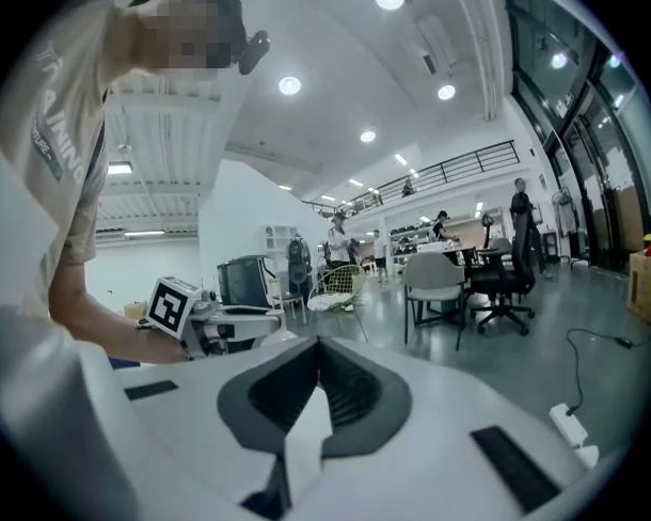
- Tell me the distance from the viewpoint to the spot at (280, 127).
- 425.7 cm
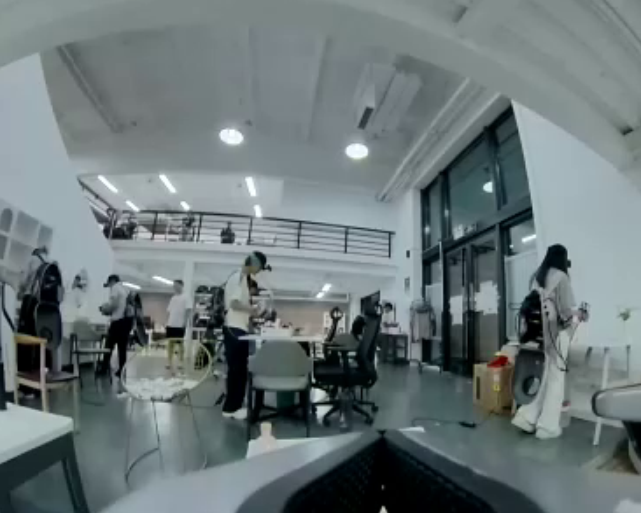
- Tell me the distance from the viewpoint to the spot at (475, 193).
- 446.8 cm
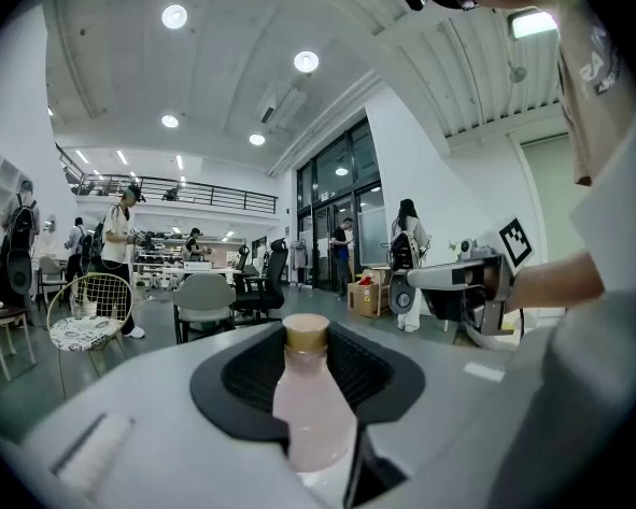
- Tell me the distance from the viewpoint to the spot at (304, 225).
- 548.8 cm
